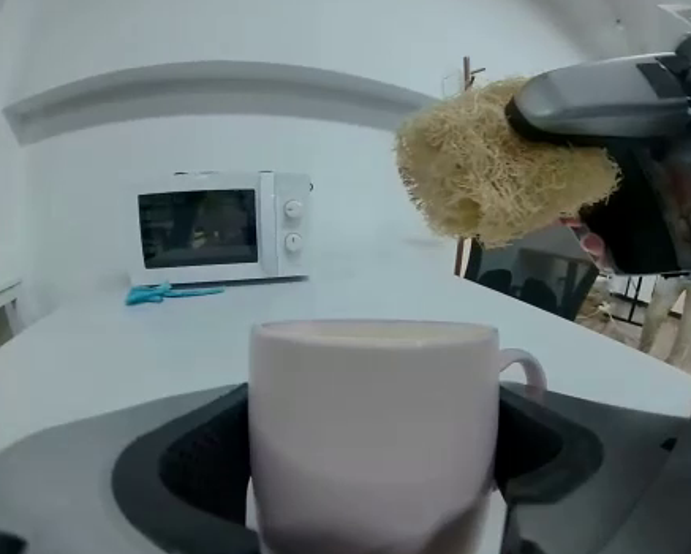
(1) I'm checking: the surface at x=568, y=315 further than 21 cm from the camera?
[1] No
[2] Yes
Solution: [2] Yes
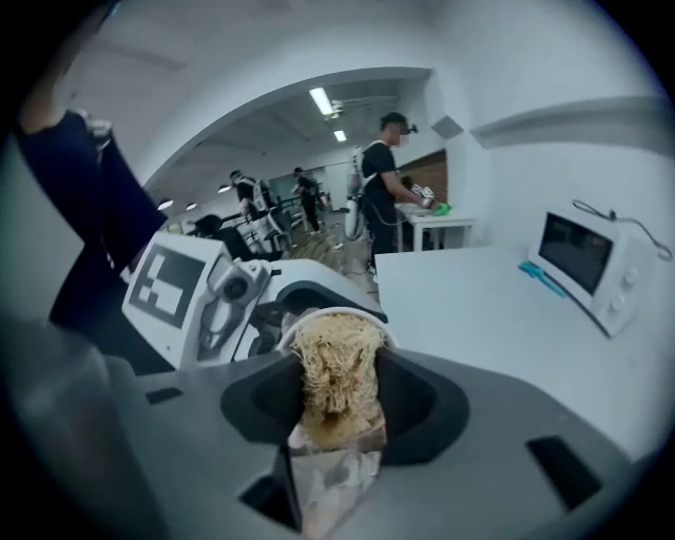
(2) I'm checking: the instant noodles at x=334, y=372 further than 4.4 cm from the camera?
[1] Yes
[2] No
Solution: [1] Yes
